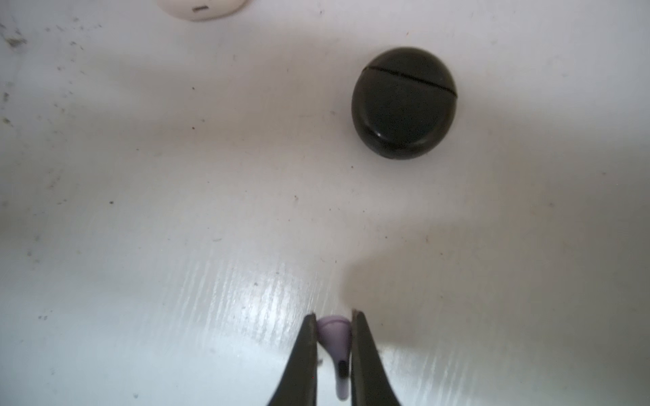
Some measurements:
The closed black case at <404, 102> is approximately 2 inches in width.
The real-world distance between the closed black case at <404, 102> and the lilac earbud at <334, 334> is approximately 4 inches.
